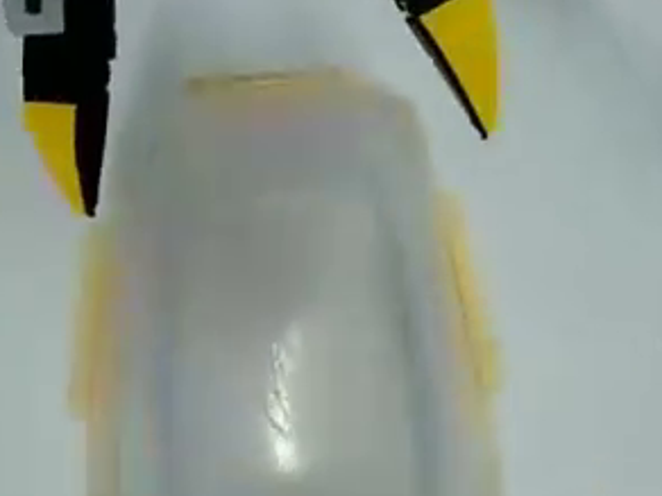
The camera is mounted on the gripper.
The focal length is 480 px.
Depth-wise, pixel x=511, y=87 or pixel x=223, y=272: which comes first?
a) pixel x=223, y=272
b) pixel x=511, y=87
a
What distance is there between pixel x=511, y=87 and pixel x=100, y=356?
a) 28.5 cm
b) 18.6 cm
c) 12.1 cm
d) 43.8 cm
a
11 cm — is pixel x=7, y=372 closer than that to the camera?
a) No
b) Yes
a
Could you check if pixel x=465, y=420 is closer to the camera than 9 cm?
a) No
b) Yes
a
